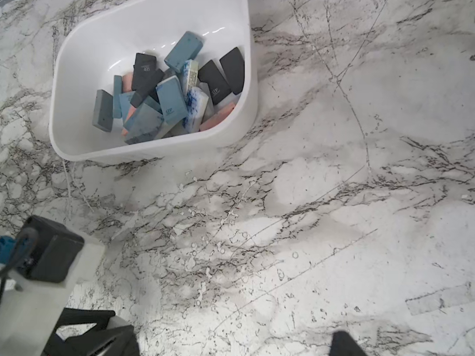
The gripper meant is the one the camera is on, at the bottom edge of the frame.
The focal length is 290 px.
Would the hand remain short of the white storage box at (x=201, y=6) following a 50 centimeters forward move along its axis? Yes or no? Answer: No
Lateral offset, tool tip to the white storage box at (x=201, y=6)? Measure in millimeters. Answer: Left by 42 millimeters
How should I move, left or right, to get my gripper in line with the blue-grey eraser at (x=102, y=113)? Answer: Left
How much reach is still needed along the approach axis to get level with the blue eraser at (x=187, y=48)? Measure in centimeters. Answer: 32.3 centimeters
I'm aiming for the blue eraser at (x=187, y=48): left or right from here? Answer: Left
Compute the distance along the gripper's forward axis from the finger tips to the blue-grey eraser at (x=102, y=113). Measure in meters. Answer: 0.311 meters
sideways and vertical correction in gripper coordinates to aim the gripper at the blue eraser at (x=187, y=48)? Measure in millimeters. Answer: Left by 62 millimeters; up by 67 millimeters
